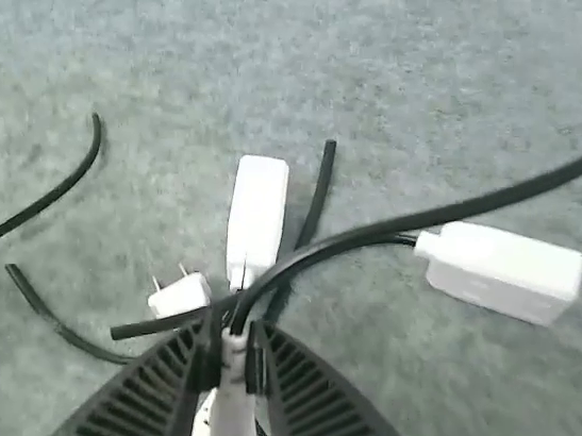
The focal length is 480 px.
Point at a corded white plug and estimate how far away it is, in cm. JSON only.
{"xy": [527, 279], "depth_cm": 17.2}
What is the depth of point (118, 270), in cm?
21.0
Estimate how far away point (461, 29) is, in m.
0.290
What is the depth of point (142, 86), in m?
0.270
